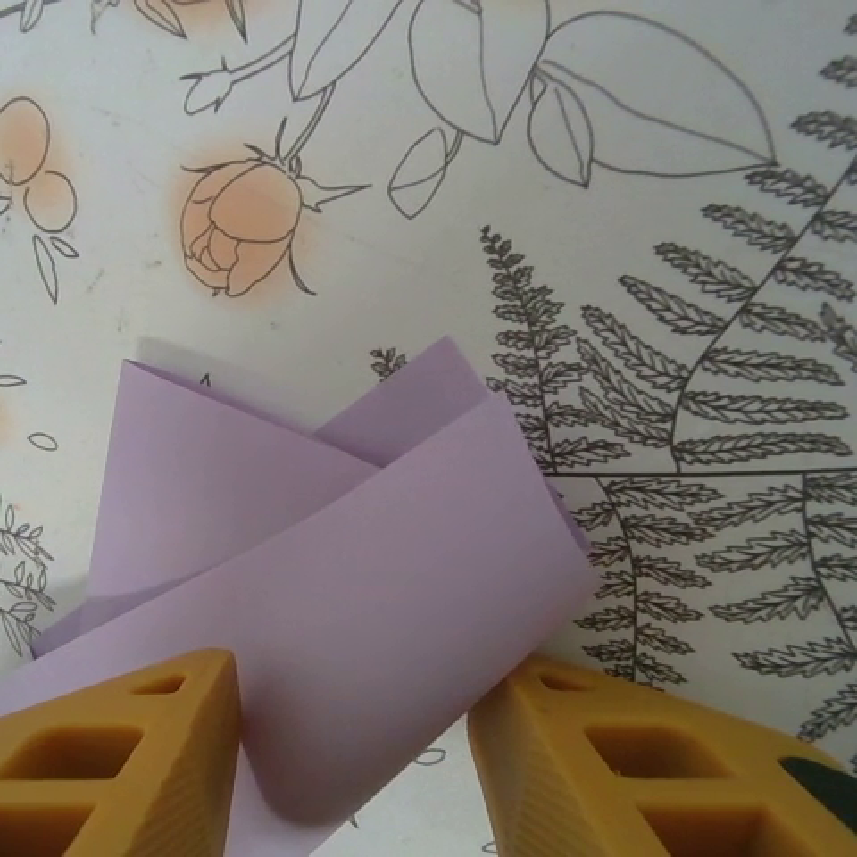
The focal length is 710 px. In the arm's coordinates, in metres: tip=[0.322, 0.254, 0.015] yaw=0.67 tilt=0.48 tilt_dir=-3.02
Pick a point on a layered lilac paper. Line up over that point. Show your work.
Layered lilac paper: at (382, 561)
Spot straight below the gripper: (362, 683)
Error right in the image: about 0.005 m
Error up in the image: about 0.020 m
Image right, in the arm's axes = (cos(yaw), sin(yaw)) = (cos(0.67), sin(0.67)) = (0.784, 0.621)
Image up, in the arm's axes = (-sin(yaw), cos(yaw)) = (-0.621, 0.784)
Move = error right * image right + error up * image up = 0.005 * (0.784, 0.621) + 0.020 * (-0.621, 0.784) = (-0.009, 0.019) m
New position = tip + move = (0.322, 0.254) + (-0.009, 0.019) = (0.313, 0.273) m
Length of the move = sqrt((-0.009)^2 + 0.019^2) = 0.021 m
Already lined up (within 0.02 m)? 0.021 >= 0.02, so no
